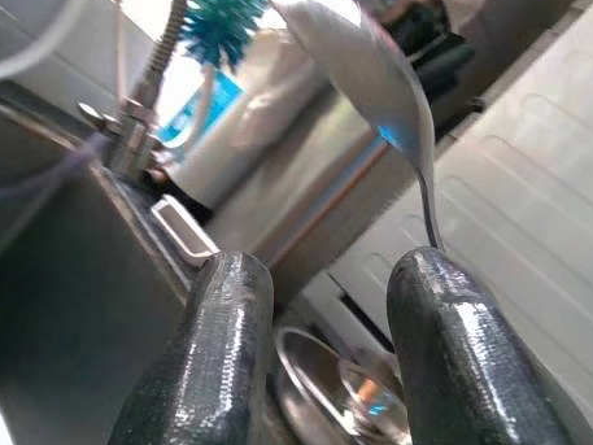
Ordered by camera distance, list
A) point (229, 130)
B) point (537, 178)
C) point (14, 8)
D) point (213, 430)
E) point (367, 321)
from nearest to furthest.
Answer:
1. point (213, 430)
2. point (14, 8)
3. point (229, 130)
4. point (537, 178)
5. point (367, 321)

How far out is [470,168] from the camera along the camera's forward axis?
66.6cm

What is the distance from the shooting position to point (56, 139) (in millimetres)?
494

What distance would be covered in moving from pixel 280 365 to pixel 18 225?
32.4cm

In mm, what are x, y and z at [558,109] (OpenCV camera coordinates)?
(310, -133, 621)

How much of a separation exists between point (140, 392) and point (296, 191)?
1.488 ft

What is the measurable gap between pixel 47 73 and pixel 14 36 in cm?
5.2

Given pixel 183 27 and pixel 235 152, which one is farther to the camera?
pixel 235 152

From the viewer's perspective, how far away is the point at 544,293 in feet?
1.980

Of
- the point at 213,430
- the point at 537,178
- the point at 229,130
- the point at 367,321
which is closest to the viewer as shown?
the point at 213,430

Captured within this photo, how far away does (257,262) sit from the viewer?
0.305 feet

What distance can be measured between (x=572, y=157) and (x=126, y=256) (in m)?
0.507

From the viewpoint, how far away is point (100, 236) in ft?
1.552

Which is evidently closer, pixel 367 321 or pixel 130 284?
pixel 130 284

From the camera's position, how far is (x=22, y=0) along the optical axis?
17.37 inches

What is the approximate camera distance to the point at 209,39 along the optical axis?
39.7 centimetres

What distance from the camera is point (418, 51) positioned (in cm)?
51.4

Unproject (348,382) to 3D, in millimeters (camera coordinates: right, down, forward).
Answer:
(42, 129, 416)

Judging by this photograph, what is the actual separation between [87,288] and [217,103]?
228 millimetres

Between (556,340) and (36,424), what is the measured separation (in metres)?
0.544

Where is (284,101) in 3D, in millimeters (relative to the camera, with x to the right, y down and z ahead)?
(-12, -121, 531)

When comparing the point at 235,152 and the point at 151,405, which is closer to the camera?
the point at 151,405

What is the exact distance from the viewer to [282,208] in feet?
1.687
